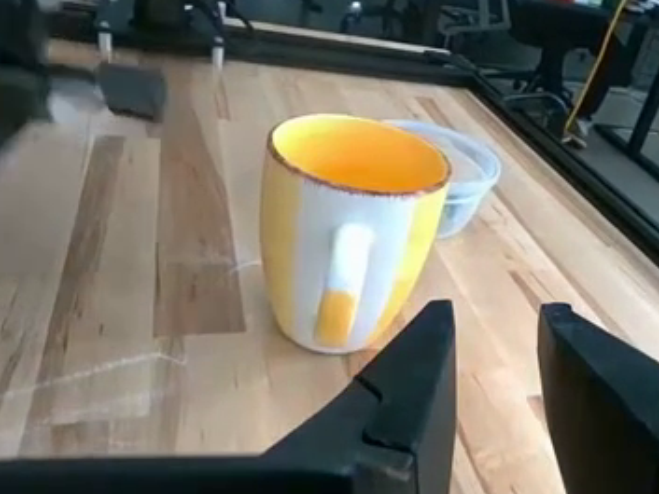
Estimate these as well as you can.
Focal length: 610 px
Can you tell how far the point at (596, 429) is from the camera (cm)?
7.3 cm
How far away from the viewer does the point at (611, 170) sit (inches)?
116.2 in
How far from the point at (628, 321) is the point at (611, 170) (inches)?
114.1 in
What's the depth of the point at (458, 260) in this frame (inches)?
16.5 in
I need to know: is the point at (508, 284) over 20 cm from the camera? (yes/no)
yes
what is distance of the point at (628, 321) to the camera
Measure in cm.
38.5 cm
